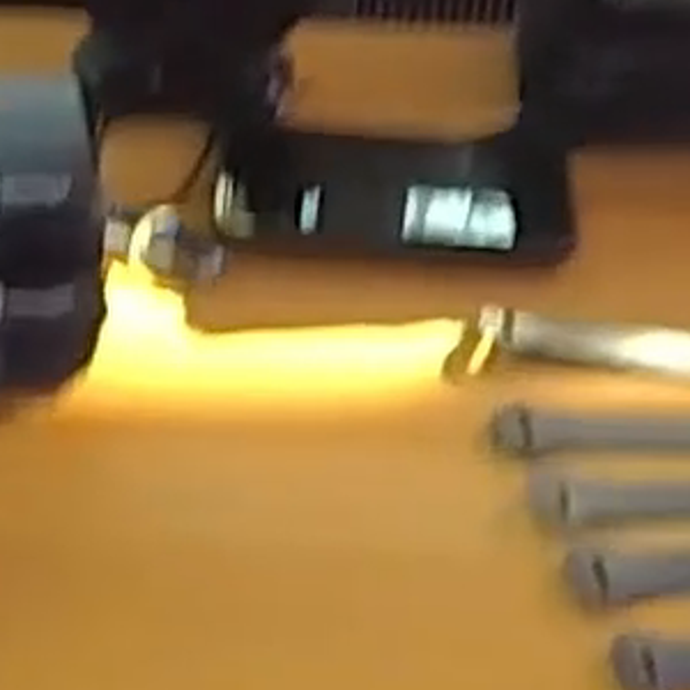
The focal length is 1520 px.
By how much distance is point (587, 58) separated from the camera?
0.717m

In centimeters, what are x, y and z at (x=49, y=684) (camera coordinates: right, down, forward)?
(-11.3, 12.9, 58.0)

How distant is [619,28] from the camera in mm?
705

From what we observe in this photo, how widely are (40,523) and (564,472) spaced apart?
0.688 ft

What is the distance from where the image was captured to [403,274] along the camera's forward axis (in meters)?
0.687

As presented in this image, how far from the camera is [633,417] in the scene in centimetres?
64.3

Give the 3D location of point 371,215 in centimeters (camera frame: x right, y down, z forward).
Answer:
(1.2, -6.0, 70.1)

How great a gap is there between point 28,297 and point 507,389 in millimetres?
206

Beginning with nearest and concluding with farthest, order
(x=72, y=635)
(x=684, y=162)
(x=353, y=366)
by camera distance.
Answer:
(x=72, y=635), (x=353, y=366), (x=684, y=162)

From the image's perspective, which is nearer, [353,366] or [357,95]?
[353,366]

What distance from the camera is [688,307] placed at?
0.691 meters

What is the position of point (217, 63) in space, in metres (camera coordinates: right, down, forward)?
(-0.060, -0.133, 0.712)

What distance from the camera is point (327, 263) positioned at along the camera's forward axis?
0.685 meters

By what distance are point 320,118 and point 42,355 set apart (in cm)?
20.0

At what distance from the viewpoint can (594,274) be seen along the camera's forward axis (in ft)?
2.283

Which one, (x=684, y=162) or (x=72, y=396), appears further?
(x=684, y=162)

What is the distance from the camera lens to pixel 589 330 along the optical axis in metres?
0.675

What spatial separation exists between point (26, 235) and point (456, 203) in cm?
21.6

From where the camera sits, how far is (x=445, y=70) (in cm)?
78.0

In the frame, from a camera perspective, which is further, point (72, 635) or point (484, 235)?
point (484, 235)

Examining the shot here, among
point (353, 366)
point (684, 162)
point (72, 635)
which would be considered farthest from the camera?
point (684, 162)

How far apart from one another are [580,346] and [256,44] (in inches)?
8.37

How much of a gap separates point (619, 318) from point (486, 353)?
0.216 feet
